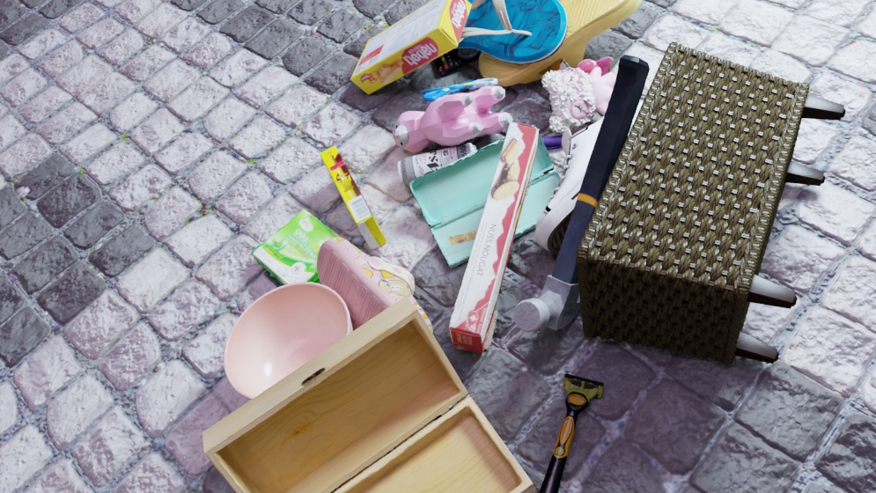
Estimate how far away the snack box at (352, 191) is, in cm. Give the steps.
Edge pixels: (326, 149), (379, 247)
True size across the view ≈ 14.9 cm
Apparent size = √((379 − 326)² + (247 − 149)²) = 111 px
Focal length ≈ 810 px
Distance = focal length × true size / apparent size = 810 × 14.9 / 111 = 108.7 cm
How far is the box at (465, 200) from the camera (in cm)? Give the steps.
Edge pixels: (427, 224), (552, 162)
True size across the view ≈ 18.2 cm
Apparent size = √((552 − 427)² + (224 − 162)²) = 140 px
Distance = focal length × true size / apparent size = 810 × 18.2 / 140 = 105.3 cm
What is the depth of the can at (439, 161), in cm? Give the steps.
Edge pixels: (402, 181), (473, 144)
True size across the view ≈ 10.9 cm
Apparent size = √((473 − 402)² + (181 − 144)²) = 80 px
Distance = focal length × true size / apparent size = 810 × 10.9 / 80 = 110.4 cm
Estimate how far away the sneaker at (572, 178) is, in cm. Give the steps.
Edge pixels: (601, 118), (552, 255)
True size across the view ≈ 18.3 cm
Apparent size = √((601 − 552)² + (255 − 118)²) = 145 px
Distance = focal length × true size / apparent size = 810 × 18.3 / 145 = 102.2 cm
